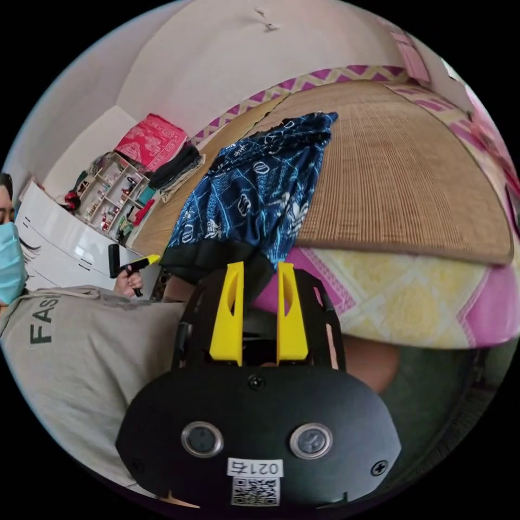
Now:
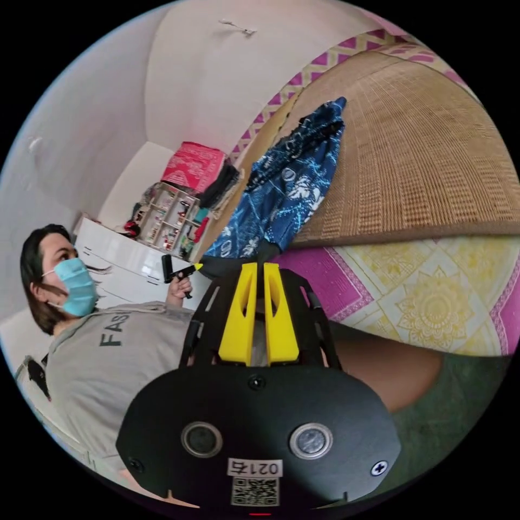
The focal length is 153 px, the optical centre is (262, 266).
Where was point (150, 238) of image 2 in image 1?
[88, 214]
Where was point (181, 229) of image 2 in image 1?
[121, 209]
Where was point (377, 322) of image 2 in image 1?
[360, 324]
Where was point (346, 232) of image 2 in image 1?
[324, 236]
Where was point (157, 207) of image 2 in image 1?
[102, 179]
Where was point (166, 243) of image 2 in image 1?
[103, 222]
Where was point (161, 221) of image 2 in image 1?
[103, 196]
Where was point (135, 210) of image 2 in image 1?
[80, 180]
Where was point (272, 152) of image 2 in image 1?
[245, 142]
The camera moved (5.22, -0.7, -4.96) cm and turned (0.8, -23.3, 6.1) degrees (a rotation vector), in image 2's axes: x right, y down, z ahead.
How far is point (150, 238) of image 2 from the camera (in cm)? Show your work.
In image 1: (88, 214)
Lens distortion: too large to triangulate
Estimated depth ≈ 256.0 cm
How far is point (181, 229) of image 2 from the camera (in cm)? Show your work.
In image 1: (121, 209)
Lens distortion: too large to triangulate
Estimated depth ≈ 283.9 cm
